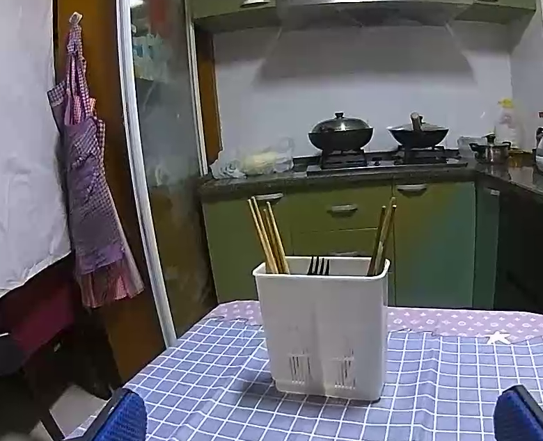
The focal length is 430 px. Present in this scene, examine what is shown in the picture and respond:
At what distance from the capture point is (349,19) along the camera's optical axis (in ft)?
6.905

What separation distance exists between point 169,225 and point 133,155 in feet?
1.245

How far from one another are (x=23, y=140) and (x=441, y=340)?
1305 mm

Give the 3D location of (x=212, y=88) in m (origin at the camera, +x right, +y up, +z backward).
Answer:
(-0.340, 0.751, -2.348)

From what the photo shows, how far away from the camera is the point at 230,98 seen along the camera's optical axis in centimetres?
240.1

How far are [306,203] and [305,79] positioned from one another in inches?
32.15

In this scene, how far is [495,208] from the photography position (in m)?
1.601

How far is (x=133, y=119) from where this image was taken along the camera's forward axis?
1.350 meters

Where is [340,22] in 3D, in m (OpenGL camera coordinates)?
(0.344, 1.088, -2.145)

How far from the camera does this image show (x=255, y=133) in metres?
2.415

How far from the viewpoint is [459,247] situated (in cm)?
189.8

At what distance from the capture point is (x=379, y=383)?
44.9cm

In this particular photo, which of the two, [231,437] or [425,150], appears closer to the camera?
[231,437]

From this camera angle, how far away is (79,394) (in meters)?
1.756

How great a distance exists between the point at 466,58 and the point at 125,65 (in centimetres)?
187.3

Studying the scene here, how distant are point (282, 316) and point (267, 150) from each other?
183.1 cm

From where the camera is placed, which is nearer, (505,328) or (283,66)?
(505,328)

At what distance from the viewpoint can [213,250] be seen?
6.708 feet

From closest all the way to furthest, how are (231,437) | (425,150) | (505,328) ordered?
(231,437) < (505,328) < (425,150)

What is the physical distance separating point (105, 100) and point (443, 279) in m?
1.678

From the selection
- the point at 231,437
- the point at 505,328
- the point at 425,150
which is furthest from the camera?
the point at 425,150

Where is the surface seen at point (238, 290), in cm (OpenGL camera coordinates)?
(-16.4, -34.1, -209.1)

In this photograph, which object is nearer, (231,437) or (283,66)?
(231,437)
